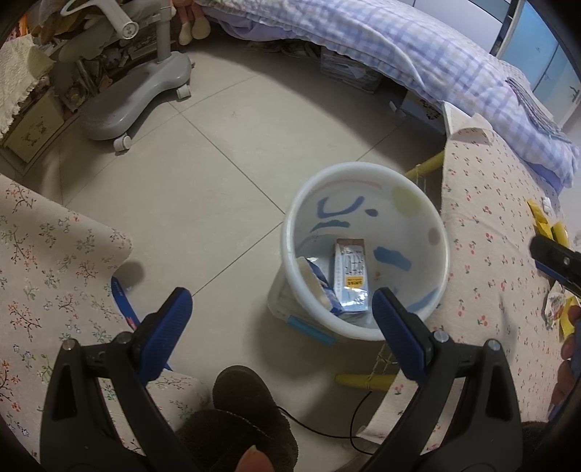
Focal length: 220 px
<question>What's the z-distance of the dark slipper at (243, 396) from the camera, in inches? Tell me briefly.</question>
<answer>About 12.5 in.</answer>
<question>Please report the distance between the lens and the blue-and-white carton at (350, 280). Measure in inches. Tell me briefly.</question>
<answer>About 12.7 in from the camera.</answer>
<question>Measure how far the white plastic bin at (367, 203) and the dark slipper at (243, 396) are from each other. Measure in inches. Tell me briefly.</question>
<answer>Best guess: 15.2 in.</answer>
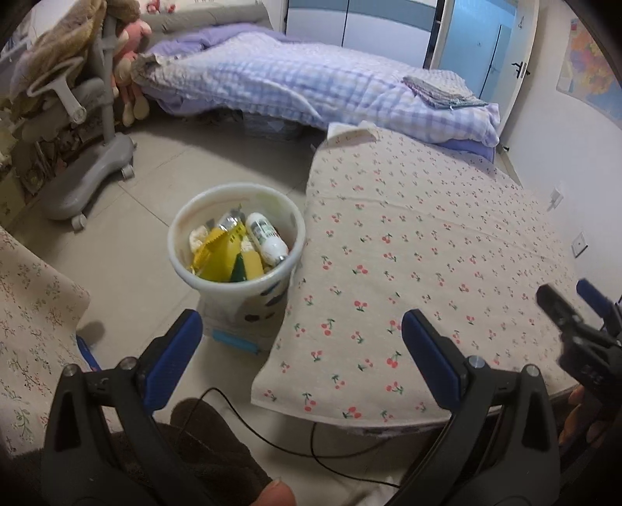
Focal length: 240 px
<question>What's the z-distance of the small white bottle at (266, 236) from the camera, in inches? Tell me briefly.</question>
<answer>About 13.3 in.</answer>
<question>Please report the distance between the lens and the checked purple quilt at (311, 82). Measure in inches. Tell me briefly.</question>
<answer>About 23.8 in from the camera.</answer>
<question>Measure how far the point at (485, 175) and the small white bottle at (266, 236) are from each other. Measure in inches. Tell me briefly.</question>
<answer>Best guess: 22.7 in.</answer>
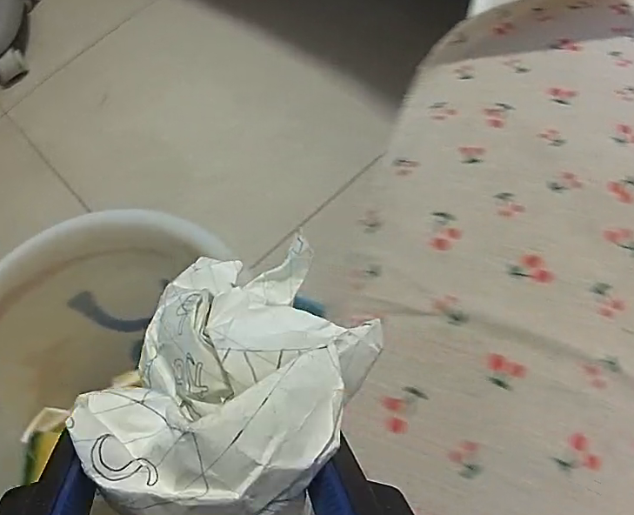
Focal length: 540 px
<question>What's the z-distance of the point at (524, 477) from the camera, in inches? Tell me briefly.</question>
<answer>About 6.5 in.</answer>
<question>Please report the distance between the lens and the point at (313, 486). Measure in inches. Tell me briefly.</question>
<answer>About 4.0 in from the camera.</answer>
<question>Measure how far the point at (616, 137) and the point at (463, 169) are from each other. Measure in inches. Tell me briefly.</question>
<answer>Best guess: 3.4 in.</answer>
